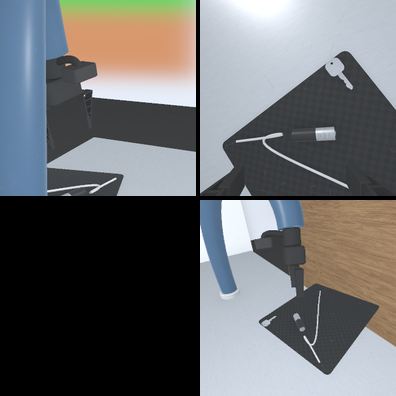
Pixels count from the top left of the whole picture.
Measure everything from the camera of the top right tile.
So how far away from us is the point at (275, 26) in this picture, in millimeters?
Around 271 millimeters.
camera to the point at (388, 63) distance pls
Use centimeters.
Around 23.1 centimeters.
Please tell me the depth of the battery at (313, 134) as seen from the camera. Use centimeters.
Around 23.5 centimeters.
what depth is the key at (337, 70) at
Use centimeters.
Around 24.2 centimeters.
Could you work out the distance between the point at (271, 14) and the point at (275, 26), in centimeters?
Around 2.5 centimeters.
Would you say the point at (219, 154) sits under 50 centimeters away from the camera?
Yes.
